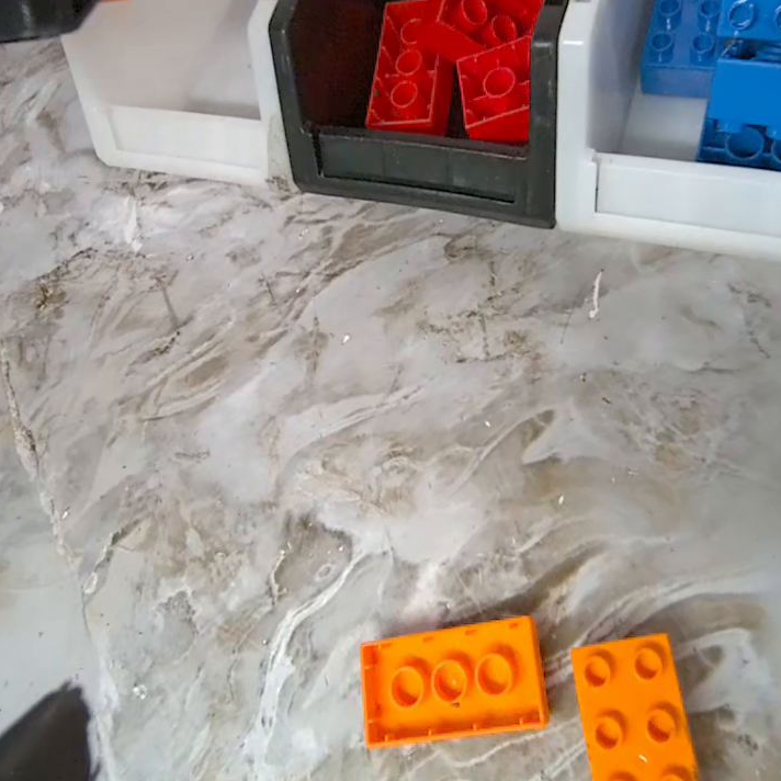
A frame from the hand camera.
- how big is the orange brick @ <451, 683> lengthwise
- ~65 mm.
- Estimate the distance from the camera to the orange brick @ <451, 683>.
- ~257 mm.
